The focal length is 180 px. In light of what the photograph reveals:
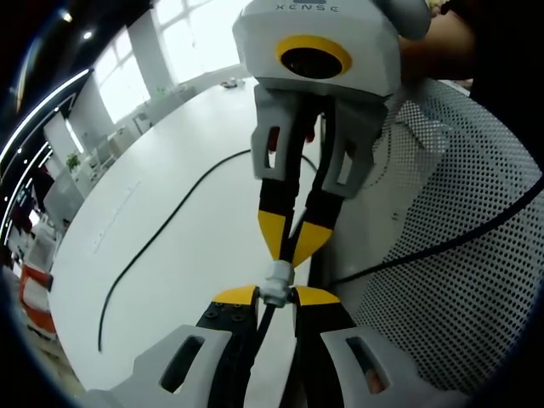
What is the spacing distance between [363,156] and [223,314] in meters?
0.114

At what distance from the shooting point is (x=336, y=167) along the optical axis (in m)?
0.100

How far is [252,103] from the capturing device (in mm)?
748

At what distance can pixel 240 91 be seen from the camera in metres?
1.034

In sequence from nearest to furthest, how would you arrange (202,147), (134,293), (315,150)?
(134,293) < (315,150) < (202,147)

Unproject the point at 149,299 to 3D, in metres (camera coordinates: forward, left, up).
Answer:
(0.221, 0.214, -0.161)

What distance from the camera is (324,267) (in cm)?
23.1

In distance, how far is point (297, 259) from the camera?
0.128 metres

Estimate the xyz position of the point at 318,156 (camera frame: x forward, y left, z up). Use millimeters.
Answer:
(380, -98, 109)

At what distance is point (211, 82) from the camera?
1.915 metres

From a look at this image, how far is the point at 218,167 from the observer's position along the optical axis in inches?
16.67

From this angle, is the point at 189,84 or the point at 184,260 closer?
the point at 184,260

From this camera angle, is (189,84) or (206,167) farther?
(189,84)

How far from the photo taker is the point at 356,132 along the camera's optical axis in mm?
89

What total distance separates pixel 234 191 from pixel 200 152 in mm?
249

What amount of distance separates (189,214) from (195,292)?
0.164 meters

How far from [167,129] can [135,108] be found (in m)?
2.655

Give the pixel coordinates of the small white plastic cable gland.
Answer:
[276, 283]
